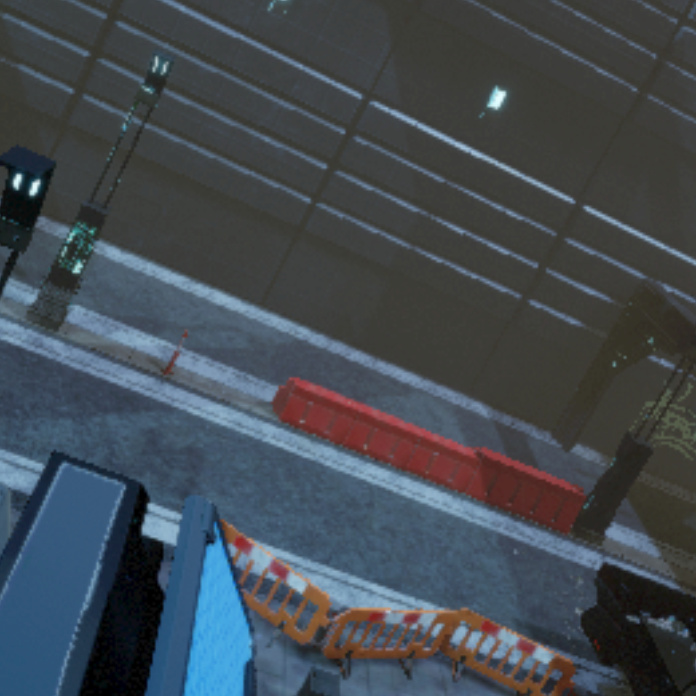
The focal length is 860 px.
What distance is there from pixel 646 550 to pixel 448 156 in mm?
10089

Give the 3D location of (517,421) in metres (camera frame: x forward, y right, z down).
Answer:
(23.43, 4.57, 1.75)

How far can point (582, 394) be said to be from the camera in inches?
907

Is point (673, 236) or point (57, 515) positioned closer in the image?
point (57, 515)

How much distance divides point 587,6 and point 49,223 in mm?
13673

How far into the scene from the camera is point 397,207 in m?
20.8

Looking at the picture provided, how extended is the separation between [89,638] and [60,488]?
1054 millimetres

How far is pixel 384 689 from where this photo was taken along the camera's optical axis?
12.9 m

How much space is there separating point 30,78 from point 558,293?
13760 mm

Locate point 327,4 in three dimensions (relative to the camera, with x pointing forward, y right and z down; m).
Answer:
(18.71, -0.47, -7.97)

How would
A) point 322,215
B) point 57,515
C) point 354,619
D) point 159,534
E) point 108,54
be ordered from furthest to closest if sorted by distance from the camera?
point 322,215 > point 108,54 > point 159,534 > point 354,619 > point 57,515

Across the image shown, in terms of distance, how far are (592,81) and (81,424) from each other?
44.7 ft

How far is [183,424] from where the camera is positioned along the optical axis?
52.4 feet

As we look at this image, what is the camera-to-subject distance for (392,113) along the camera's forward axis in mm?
19736

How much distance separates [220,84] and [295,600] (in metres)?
11.4

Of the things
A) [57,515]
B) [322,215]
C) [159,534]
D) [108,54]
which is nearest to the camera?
[57,515]

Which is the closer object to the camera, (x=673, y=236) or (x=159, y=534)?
(x=159, y=534)

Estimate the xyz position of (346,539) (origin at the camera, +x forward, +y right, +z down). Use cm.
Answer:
(1538, 4, 301)

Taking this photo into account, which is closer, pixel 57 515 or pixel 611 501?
pixel 57 515

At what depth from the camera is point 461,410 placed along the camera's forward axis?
22290 mm

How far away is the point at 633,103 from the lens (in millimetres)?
19973

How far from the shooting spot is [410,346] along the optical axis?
22.7 m

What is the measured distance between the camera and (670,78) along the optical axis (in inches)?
775
